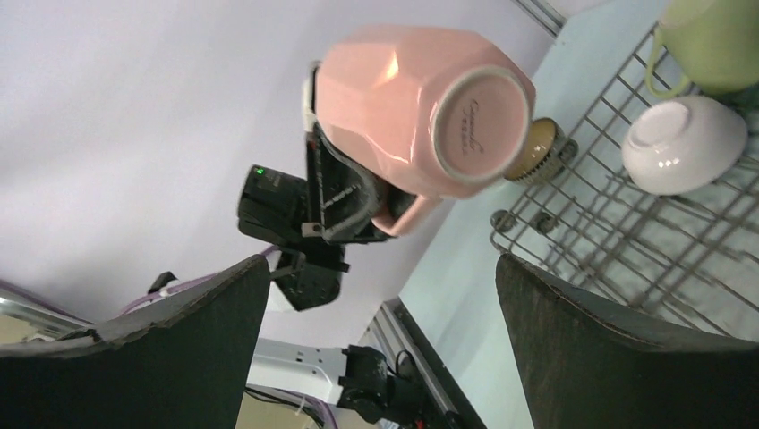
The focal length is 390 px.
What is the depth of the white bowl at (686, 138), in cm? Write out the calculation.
Physical size ≈ 9.6 cm
Opposite edges: (663, 102), (705, 184)
Size in pixels = sqrt((705 - 663)^2 + (184 - 102)^2) = 92 px
Distance = focal length * physical size / size in pixels = 390 * 9.6 / 92 = 40.7 cm
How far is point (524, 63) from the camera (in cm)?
85.6
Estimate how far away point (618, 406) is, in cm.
7.1
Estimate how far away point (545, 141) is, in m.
0.571
